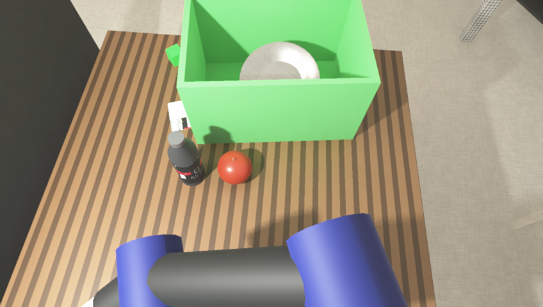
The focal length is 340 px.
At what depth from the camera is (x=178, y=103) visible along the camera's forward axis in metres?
0.868

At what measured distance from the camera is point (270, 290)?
11.90 inches

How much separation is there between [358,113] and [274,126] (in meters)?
0.187

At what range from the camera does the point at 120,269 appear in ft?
1.327

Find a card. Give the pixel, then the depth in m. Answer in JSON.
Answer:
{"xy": [178, 116], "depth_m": 0.850}

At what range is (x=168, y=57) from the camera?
0.930m

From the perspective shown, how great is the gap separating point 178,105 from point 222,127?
0.180 m

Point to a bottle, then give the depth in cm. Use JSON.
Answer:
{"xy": [186, 158], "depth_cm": 65.7}

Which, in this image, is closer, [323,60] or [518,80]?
[323,60]

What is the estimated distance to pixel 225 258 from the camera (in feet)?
1.135

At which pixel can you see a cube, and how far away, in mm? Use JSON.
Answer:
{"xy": [173, 54], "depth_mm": 895}

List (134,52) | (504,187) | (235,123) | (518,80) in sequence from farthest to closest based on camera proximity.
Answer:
(518,80), (504,187), (134,52), (235,123)

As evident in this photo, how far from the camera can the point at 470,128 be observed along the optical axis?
1597 mm

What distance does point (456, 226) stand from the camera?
4.539 ft

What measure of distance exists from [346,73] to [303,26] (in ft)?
0.507

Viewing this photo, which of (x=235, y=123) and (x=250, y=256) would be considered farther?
(x=235, y=123)

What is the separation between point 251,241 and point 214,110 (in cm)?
28.4

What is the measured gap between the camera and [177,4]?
6.282 ft

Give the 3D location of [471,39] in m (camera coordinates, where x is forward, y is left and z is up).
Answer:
(1.829, -1.078, 0.613)

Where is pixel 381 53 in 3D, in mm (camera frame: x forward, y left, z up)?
(963, -313, 284)
